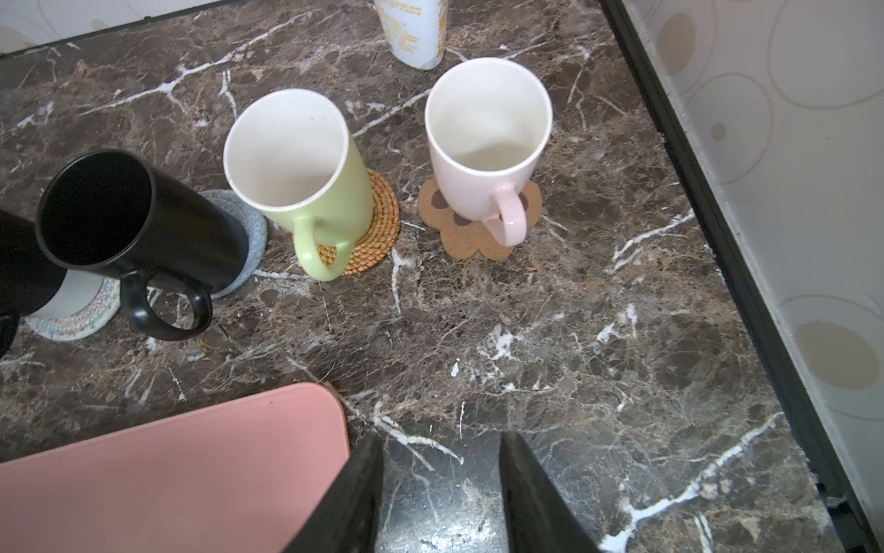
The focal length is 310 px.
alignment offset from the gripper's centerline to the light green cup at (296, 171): 12.2 cm to the left; 4.4 cm up
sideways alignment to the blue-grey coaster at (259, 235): 17.7 cm to the left
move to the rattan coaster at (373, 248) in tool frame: 6.6 cm to the left; 2.2 cm down; 20.9 cm forward
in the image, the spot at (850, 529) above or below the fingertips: Below
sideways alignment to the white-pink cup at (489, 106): 3.5 cm to the right
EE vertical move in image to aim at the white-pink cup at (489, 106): Up
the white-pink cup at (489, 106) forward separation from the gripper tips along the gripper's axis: 20.0 cm
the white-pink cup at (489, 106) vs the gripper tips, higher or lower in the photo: Higher
